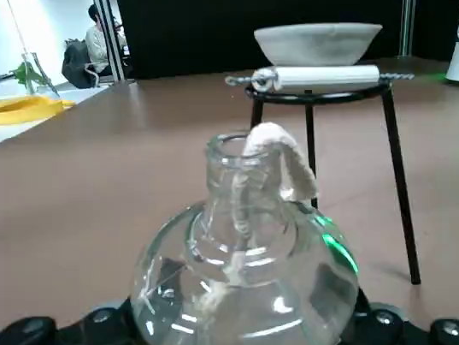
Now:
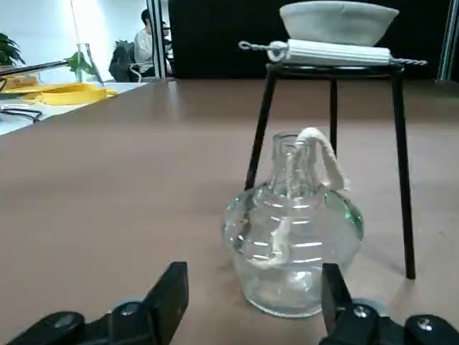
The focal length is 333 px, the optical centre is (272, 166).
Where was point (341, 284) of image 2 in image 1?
on the gripper
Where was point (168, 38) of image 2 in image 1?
[122, 35]
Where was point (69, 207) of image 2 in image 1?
[42, 251]
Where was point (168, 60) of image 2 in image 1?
[125, 58]
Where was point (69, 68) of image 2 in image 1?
[17, 81]
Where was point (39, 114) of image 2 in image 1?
out of view
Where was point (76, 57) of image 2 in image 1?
[23, 68]
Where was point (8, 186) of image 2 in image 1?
out of view
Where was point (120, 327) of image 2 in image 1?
on the gripper
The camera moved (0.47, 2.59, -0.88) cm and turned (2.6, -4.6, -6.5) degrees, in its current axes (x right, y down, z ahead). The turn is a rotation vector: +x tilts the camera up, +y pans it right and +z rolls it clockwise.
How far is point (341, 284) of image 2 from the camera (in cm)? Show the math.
Match in image 1: it moves with the camera, so can't triangulate
Estimated depth ~ 12.2 cm
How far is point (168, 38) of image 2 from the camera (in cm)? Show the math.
Match in image 1: (122, 35)
Lens distortion: small
Without the rotation = (122, 35) rotated by (-2.6, 4.6, 6.5) degrees = (169, 42)
Shift in y = 42 - 38 = 4 px, too small to triangulate
Estimated depth ~ 130.7 cm
